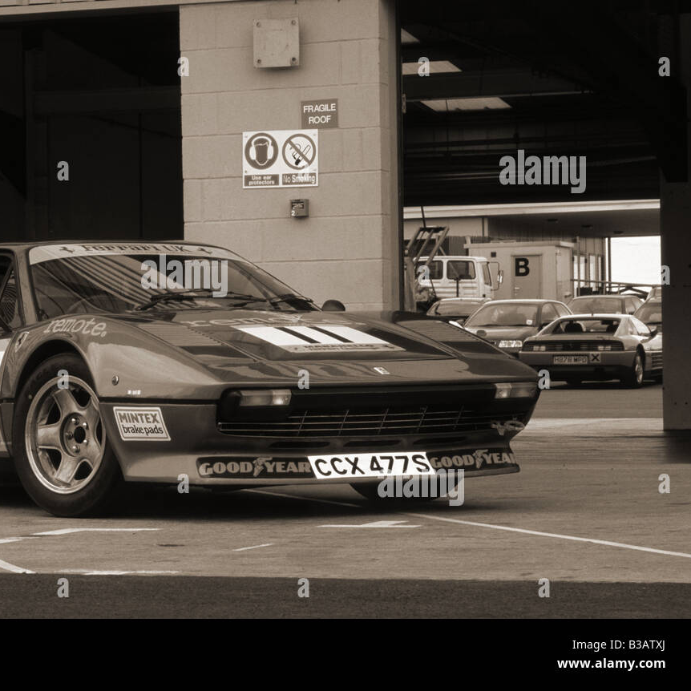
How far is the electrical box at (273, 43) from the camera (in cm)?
1079.7
